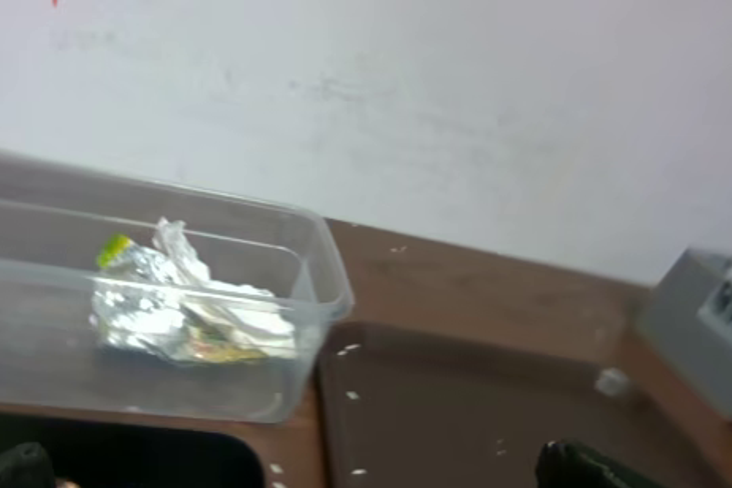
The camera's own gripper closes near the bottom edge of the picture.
Depth-wise, along the approach, the brown tray at (447, 409) lies in front of the fingers by 22.8 centimetres.
To center on the brown tray at (447, 409), the arm must translate right.
